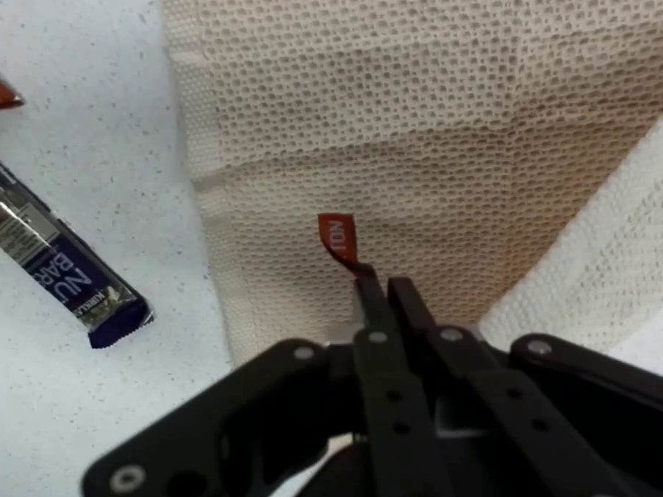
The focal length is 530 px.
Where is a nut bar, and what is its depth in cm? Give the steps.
Pixel: (36, 233)
Endpoints: (4, 251), (47, 208)
Size in pixels = sqrt((47 - 4)**2 + (251 - 208)**2) = 61 px
Real size ~ 3.5 cm
Distance = focal length * real size / size in pixels = 530 * 3.5 / 61 = 30.4 cm
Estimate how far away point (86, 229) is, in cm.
31.3
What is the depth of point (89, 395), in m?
0.388
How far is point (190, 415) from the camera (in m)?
0.099
